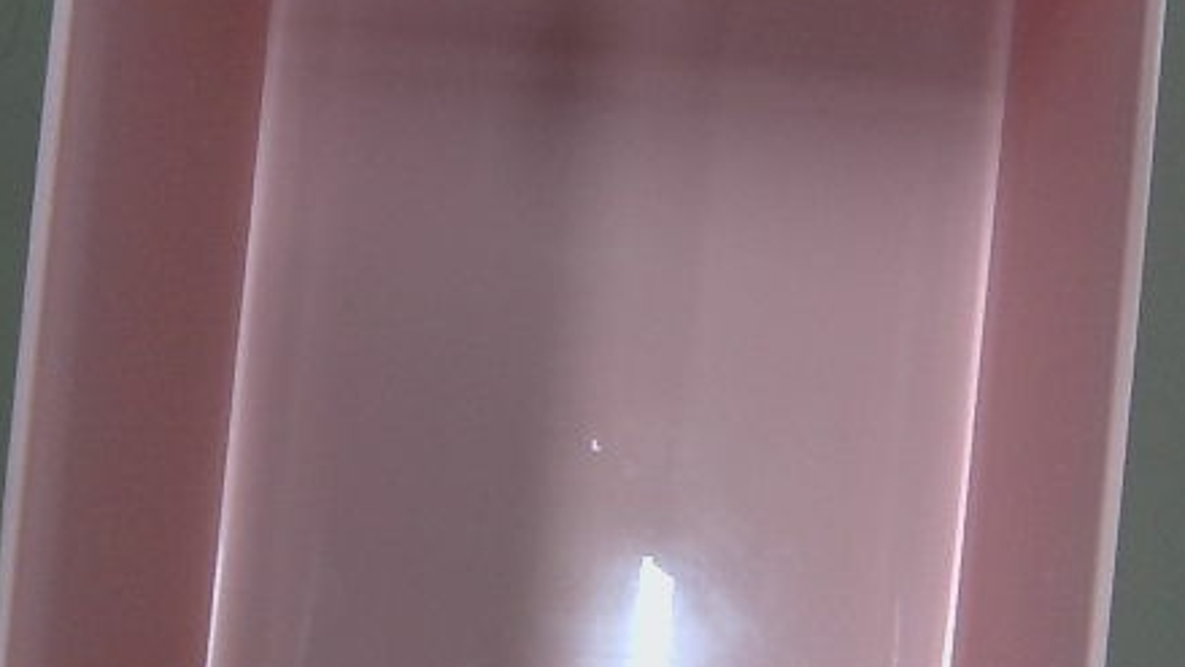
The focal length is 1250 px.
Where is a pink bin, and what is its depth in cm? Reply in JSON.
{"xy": [589, 214], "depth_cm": 37.1}
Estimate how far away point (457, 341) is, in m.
0.373
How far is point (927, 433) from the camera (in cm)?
36.3
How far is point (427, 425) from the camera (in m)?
0.374
